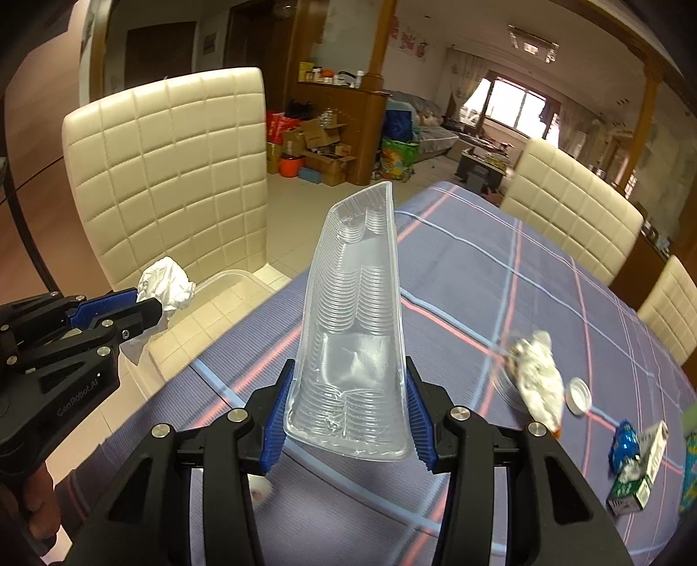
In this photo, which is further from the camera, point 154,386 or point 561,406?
point 154,386

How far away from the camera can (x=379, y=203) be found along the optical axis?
0.18m

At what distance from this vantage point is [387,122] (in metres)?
2.17

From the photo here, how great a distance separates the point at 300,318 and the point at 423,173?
10.182 ft

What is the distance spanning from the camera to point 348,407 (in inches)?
4.41

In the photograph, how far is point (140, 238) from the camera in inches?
13.71

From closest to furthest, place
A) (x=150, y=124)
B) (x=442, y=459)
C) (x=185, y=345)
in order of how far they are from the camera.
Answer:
1. (x=442, y=459)
2. (x=150, y=124)
3. (x=185, y=345)

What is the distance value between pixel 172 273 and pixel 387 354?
0.486ft

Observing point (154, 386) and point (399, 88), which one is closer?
point (154, 386)

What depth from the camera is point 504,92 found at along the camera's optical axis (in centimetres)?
356.8

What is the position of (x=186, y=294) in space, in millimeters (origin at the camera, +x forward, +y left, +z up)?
(152, 105, 1)

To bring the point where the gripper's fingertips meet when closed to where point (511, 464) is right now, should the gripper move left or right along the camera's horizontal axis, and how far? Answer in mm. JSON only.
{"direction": "right", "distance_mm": 49}

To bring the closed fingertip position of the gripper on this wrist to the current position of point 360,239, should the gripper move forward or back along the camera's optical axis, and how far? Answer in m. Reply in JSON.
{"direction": "forward", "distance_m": 0.049}

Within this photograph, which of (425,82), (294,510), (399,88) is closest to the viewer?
(294,510)

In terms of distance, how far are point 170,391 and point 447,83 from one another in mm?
6330

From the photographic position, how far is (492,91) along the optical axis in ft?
12.11

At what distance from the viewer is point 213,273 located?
1.805 feet

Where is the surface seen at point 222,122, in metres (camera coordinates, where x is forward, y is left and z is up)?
(0.366, 0.225, 0.311)

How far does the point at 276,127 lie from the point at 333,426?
2.42 metres

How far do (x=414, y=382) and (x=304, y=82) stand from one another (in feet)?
8.63

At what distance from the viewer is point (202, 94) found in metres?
0.31

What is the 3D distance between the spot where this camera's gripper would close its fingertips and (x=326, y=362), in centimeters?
1.3

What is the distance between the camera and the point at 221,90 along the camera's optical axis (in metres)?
0.33

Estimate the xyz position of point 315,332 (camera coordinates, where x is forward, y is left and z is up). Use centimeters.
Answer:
(13.3, 1.6, -1.8)

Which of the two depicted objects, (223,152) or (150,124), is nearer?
(150,124)

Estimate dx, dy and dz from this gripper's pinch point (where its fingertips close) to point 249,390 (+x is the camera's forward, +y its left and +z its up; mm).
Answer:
(36, 68, -28)

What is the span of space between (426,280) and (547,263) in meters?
0.28
